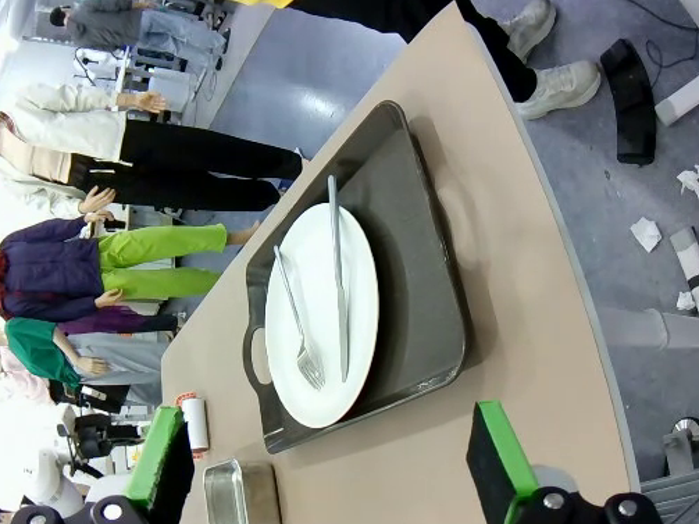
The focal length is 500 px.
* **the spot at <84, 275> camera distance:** 244.8 cm.
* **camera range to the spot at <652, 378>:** 107.6 cm.
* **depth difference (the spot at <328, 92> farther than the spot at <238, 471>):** 180.1 cm.
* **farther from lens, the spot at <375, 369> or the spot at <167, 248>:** The spot at <167, 248>.
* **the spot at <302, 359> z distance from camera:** 60.2 cm.
